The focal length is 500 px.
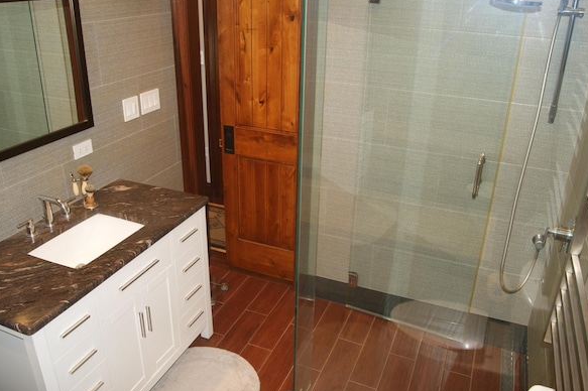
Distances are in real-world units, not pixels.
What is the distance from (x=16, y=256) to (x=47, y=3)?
1.14m

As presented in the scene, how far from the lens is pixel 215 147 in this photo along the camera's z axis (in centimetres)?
407

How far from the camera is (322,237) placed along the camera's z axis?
9.34 feet

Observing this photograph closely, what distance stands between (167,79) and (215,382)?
71.9 inches

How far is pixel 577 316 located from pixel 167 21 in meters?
2.68

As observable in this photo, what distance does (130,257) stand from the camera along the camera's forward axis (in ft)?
6.98

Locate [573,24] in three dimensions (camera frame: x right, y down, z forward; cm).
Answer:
(124, -76, 220)

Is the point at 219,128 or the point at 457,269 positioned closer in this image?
the point at 457,269

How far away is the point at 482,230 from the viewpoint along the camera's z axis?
8.63ft

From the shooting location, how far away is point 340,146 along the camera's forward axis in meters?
2.76

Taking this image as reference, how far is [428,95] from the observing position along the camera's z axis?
7.93 feet

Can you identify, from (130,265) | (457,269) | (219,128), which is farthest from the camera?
(219,128)

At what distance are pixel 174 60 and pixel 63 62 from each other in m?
0.84

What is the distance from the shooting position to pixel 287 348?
290 cm

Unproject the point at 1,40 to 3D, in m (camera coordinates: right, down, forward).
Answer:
(-1.24, -0.66, 2.14)

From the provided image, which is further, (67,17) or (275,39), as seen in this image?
(275,39)

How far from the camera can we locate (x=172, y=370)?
272 centimetres

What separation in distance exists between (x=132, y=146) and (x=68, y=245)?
810mm

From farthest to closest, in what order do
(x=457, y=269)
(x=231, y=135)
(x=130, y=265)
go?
(x=231, y=135) > (x=457, y=269) > (x=130, y=265)

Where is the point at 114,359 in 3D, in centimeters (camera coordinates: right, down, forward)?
(-77, 71, 217)

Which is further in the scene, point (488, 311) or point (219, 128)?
point (219, 128)

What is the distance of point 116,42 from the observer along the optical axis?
2688mm

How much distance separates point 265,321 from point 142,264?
1.09m
